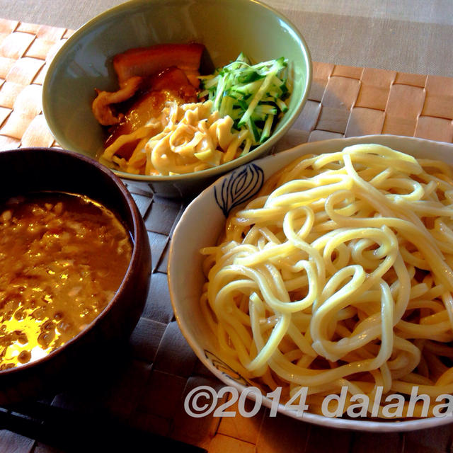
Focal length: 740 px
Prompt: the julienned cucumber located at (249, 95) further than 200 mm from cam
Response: yes

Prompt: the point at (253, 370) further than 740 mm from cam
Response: no

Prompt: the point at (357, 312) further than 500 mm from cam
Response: no

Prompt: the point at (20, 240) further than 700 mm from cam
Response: no

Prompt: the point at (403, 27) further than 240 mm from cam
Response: yes

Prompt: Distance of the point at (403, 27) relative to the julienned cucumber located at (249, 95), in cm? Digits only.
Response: 16.5

